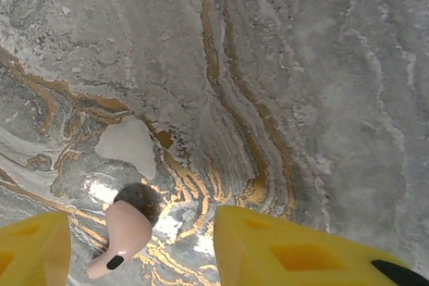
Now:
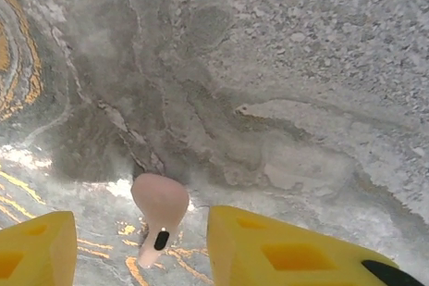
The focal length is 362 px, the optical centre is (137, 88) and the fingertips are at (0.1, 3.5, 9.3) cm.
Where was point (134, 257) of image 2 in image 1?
out of view
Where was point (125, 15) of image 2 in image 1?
[394, 180]
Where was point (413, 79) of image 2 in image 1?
out of view
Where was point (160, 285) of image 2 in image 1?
out of view
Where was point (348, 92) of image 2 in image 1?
out of view
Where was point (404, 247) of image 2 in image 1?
out of view
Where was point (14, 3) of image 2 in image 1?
[283, 150]
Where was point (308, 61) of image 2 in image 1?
out of view
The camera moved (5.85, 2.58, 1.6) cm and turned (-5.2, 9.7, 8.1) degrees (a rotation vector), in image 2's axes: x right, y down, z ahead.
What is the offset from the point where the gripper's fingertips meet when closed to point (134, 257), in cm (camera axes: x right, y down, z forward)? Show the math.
Same point in image 1: out of view, so can't triangulate
Depth ≈ 11.6 cm
Right of the camera = (x - centre x) × depth / focal length = (134 - 137) × 11.6 / 362 = -0.1 cm
Down from the camera = (y - centre y) × depth / focal length = (257 - 88) × 11.6 / 362 = 5.4 cm
Offset = (right, down, depth) - fingertips = (-0.1, 5.4, 11.6) - (0.1, 3.5, 9.3) = (-0.2, 1.9, 2.3) cm
Between the fingers? no
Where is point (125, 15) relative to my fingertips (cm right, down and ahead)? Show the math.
Same point in image 1: (394, 180)
Lens distortion: small
Without the rotation = (394, 180) rotated by (5.2, -9.7, -8.1) degrees = (315, 110)
Disparity in x = 315 - 125 = 190 px
Pixels from centre = 315 - 137 = 178 px
Depth = (focal length × move right - pixels from centre × move ahead) / disparity = (362 × 5.85 - 178 × 1.6) / 190 = (2117.7 - 284.8) / 190 = 1832.9 / 190 = 9.6 cm
Right of the camera = (x - centre x) × depth / focal length = (125 - 137) × 9.6 / 362 = -0.3 cm
Down from the camera = (y - centre y) × depth / focal length = (15 - 88) × 9.6 / 362 = -1.9 cm
Offset = (right, down, depth) - fingertips = (-0.3, -1.9, 9.6) - (0.1, 3.5, 9.3) = (-0.4, -5.4, 0.3) cm
Between the fingers? no
